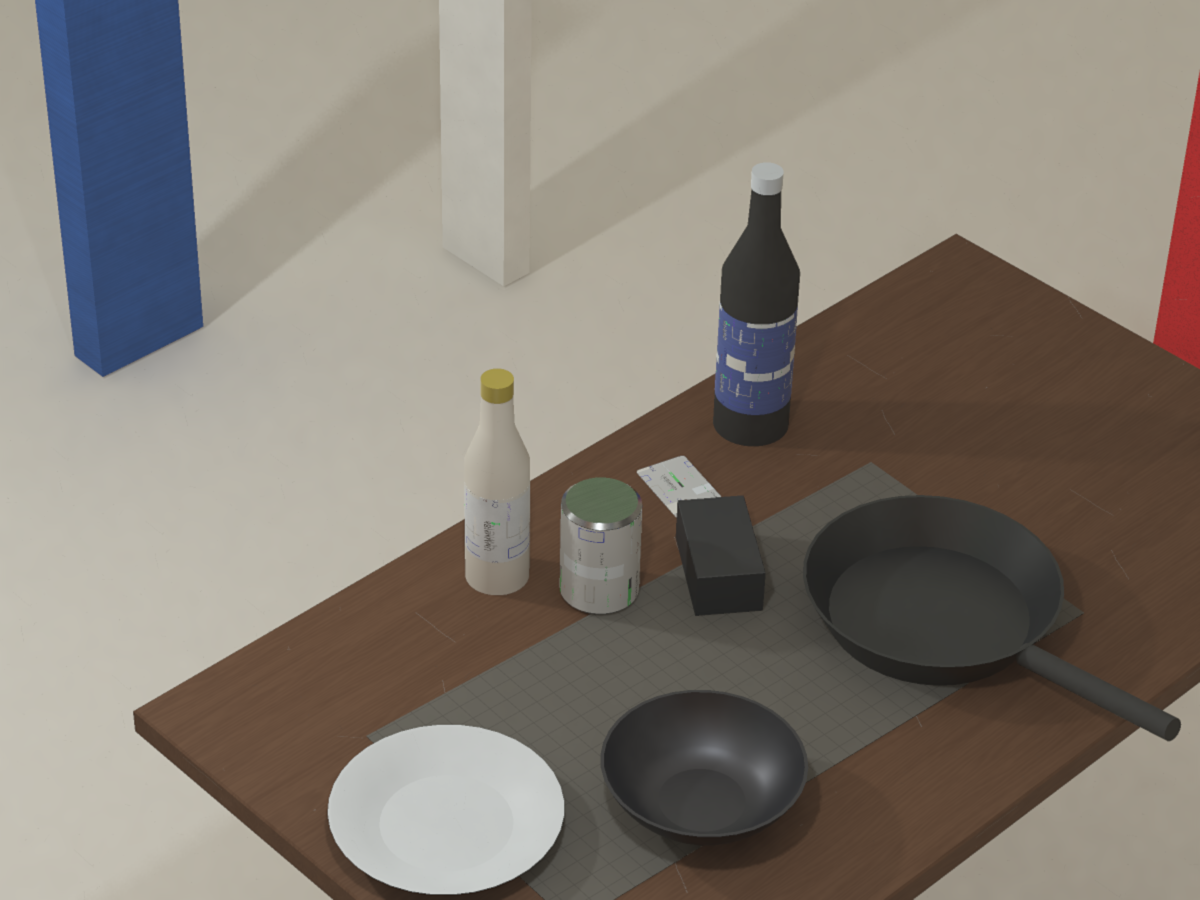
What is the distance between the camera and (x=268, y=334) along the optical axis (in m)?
4.157

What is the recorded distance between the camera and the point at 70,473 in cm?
390.9

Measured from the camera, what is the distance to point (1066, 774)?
2629 mm

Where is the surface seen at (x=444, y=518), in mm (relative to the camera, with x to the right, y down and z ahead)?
(-201, 89, 3854)

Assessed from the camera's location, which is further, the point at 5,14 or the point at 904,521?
the point at 5,14

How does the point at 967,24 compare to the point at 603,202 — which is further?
the point at 967,24

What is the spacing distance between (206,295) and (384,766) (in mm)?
1759

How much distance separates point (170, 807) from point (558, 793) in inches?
39.89

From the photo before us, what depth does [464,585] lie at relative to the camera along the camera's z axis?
2.788 meters

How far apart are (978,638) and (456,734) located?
498 mm

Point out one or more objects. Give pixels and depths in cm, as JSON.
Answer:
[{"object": "bottle", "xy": [497, 493], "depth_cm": 270.1}]

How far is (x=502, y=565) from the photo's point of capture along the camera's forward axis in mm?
2756

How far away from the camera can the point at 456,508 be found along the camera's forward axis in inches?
152.36

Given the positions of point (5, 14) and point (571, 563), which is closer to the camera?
point (571, 563)

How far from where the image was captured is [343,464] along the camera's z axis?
3.936m

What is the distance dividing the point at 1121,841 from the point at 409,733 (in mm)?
1148

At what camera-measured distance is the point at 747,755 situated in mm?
2597

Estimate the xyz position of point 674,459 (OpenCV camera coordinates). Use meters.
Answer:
(0.073, 0.009, 2.940)
